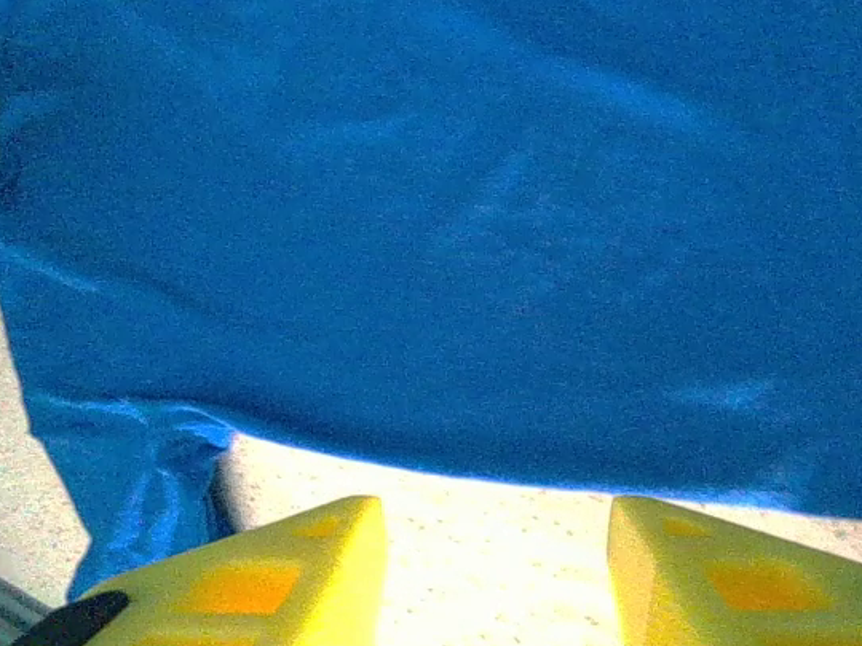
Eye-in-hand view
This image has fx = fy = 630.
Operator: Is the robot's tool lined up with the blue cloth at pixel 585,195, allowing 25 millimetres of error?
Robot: No.
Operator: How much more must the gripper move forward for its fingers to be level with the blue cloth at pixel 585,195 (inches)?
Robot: The blue cloth at pixel 585,195: 6.8 inches.
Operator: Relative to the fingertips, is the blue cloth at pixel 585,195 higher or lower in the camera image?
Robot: The blue cloth at pixel 585,195 is higher in the camera image.
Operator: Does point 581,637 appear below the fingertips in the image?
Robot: Yes.
